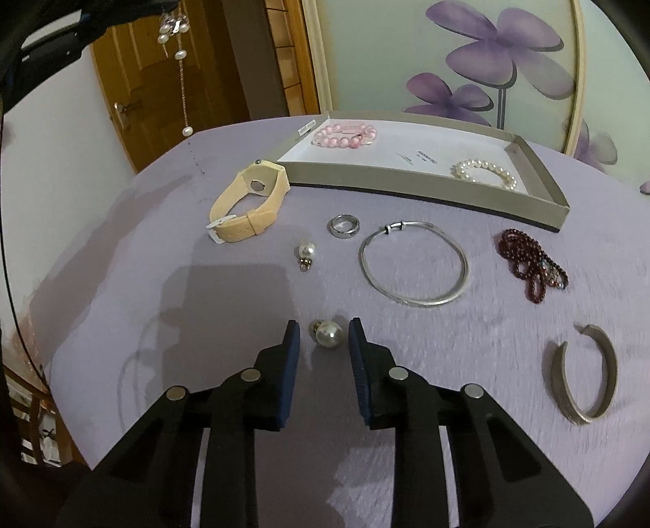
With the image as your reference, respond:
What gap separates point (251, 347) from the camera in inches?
5.12

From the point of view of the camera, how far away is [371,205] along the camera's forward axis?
199mm

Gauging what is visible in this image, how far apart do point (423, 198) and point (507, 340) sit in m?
0.136

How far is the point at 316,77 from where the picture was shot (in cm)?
61.3

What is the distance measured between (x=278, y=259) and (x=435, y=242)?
110 millimetres

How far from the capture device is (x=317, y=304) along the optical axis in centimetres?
14.4

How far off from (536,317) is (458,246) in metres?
0.075

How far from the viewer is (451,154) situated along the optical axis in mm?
251

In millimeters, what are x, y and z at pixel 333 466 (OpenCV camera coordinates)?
(4, 90, 84)

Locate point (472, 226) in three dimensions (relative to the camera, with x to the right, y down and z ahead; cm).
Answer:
(11.4, -2.9, 16.9)

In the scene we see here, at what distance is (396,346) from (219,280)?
12.5 centimetres

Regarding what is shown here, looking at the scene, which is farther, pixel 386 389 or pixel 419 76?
pixel 419 76

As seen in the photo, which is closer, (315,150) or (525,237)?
(525,237)

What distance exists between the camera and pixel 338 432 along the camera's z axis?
95 millimetres

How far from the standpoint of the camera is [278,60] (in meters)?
1.893

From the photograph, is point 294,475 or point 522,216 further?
point 522,216

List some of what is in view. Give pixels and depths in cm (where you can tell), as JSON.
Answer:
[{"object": "ring", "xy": [344, 226]}, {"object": "white bracelet", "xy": [485, 173]}, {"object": "pearl earring", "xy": [180, 55]}, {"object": "round pearl", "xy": [329, 333], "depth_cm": 12.2}, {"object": "thin bangle", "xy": [414, 264]}, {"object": "pink bracelet", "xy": [345, 135]}]

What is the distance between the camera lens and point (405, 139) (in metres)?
0.285
